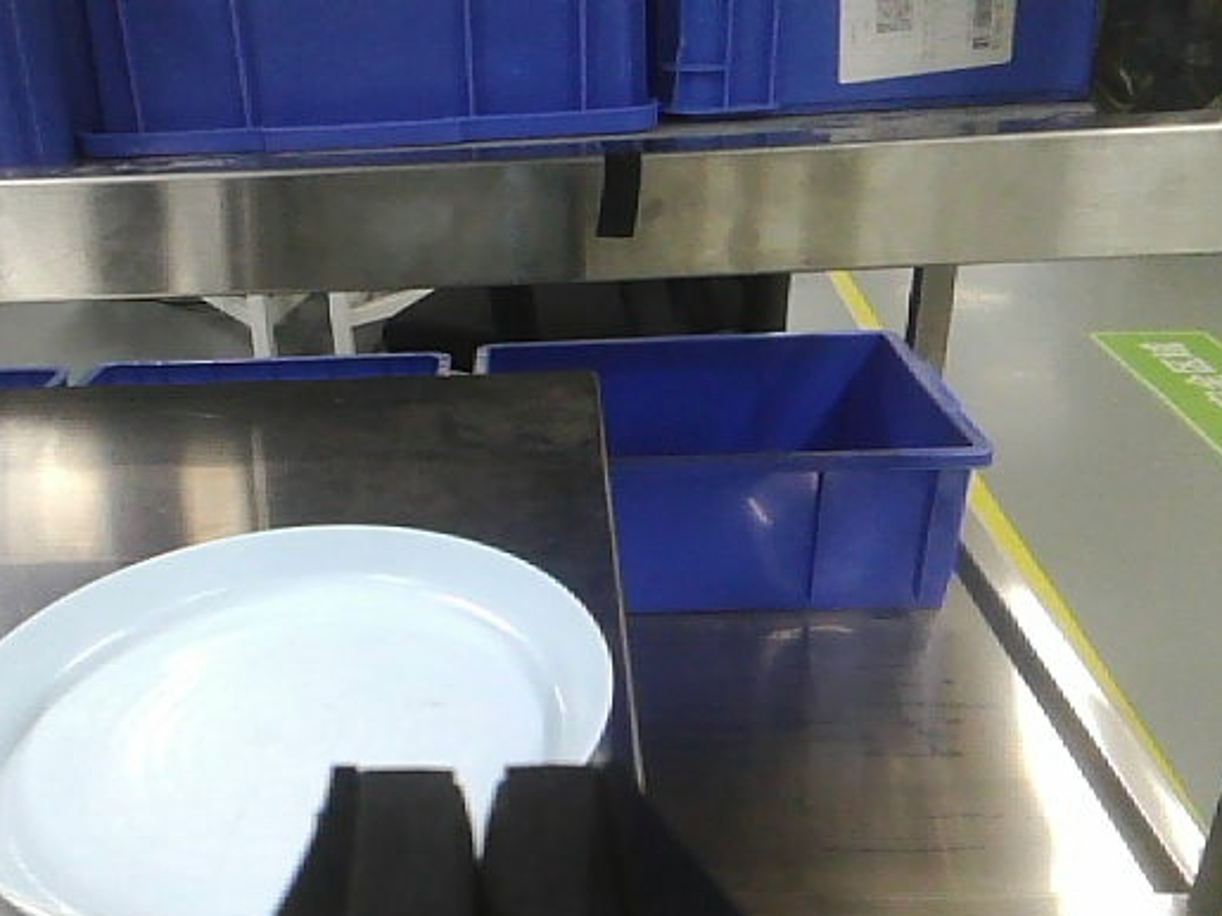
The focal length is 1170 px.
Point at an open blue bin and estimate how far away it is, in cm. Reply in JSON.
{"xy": [781, 475], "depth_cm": 104.9}
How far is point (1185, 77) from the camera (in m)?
0.548
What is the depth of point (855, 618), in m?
1.092
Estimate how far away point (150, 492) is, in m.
0.501
